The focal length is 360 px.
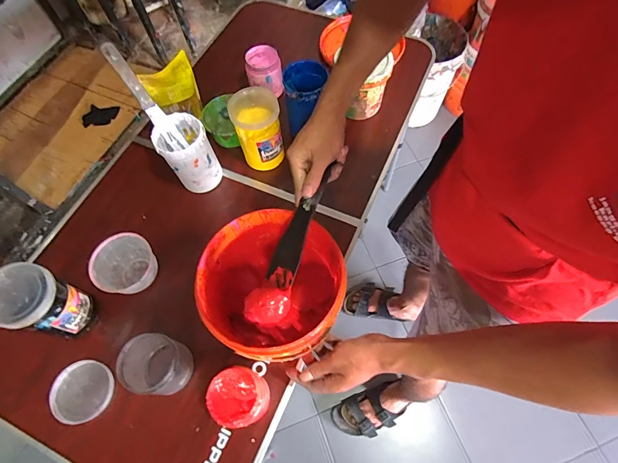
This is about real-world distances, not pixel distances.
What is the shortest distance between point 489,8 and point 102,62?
1.828 metres

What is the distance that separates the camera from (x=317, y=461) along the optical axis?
3.868 ft

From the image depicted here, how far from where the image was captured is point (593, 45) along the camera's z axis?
0.762 feet

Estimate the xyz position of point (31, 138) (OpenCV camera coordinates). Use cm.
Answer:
(-127.9, -42.9, 163.7)

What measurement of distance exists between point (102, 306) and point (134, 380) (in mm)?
167

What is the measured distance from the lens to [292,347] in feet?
1.615

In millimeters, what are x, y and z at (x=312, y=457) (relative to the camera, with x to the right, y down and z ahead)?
(11, 753, 1181)

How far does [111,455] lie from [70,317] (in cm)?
23.6

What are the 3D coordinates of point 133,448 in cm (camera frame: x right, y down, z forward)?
(-28.9, 35.8, 58.6)

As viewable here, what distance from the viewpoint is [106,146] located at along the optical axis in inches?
64.24

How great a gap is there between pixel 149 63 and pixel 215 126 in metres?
1.388

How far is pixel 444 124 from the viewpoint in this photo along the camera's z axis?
5.514ft

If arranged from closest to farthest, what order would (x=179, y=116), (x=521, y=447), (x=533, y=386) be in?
(x=533, y=386) → (x=179, y=116) → (x=521, y=447)

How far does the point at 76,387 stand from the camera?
61.0cm

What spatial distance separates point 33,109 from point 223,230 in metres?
1.825

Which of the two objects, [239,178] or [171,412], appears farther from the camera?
[239,178]

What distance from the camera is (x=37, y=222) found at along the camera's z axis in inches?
56.33

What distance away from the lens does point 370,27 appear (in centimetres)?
44.9

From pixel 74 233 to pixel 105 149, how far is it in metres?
1.016

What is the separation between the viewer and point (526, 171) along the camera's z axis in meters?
0.305

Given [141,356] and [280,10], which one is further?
[280,10]

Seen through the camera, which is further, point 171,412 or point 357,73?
point 171,412

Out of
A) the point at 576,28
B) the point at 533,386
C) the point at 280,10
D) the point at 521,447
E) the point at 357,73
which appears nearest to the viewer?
the point at 576,28
